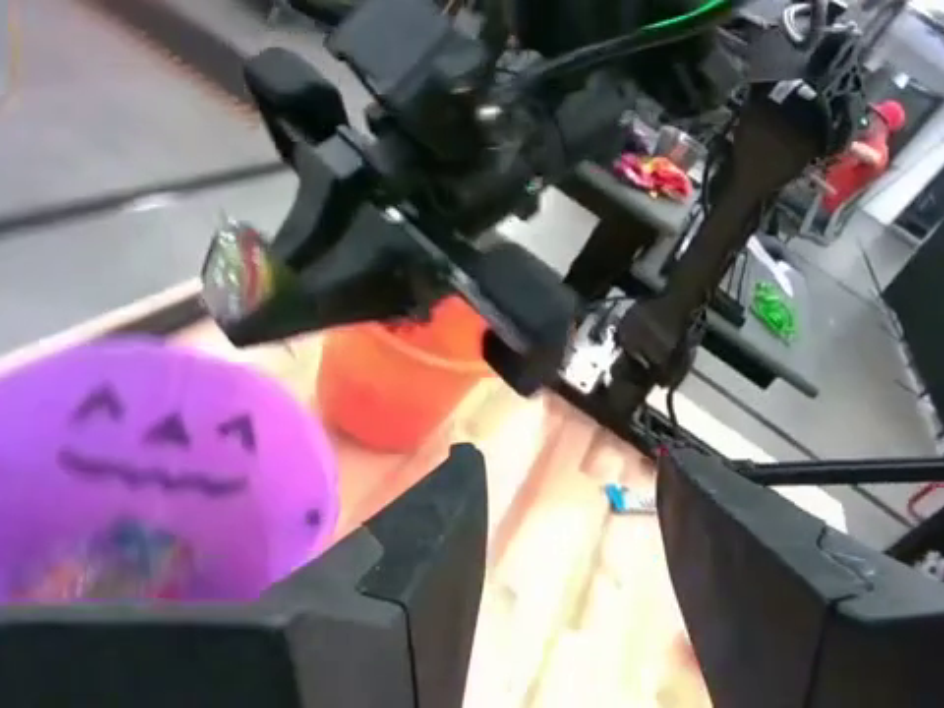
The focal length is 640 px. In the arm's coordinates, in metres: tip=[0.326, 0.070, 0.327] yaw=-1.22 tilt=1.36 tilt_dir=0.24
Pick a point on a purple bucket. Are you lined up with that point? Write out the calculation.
Purple bucket: pixel (142, 431)
Going straight down, the gripper lands: below the image
Error right in the image: about -0.127 m
Error up in the image: about 0.207 m
Image right, in the arm's axes = (cos(yaw), sin(yaw)) = (cos(-1.22), sin(-1.22)) = (0.344, -0.939)
Image up, in the arm's axes = (-sin(yaw), cos(yaw)) = (0.939, 0.344)
Move = error right * image right + error up * image up = -0.127 * (0.344, -0.939) + 0.207 * (0.939, 0.344) = (0.151, 0.190) m
Target = tip + move = (0.326, 0.070) + (0.151, 0.190) = (0.477, 0.260) m
Length of the move = sqrt(0.151^2 + 0.190^2) = 0.243 m
Lined up (within 0.02 m)? 0.243 >= 0.02, so no
